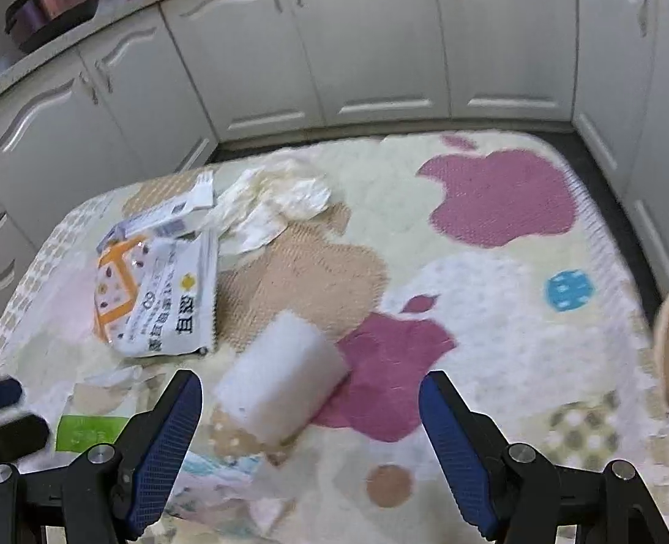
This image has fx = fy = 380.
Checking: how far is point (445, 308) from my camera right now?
21.2 cm
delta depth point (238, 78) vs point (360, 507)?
107.7 cm
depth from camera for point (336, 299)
23.4 cm
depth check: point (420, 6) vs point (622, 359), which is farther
point (420, 6)
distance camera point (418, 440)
16.7 cm
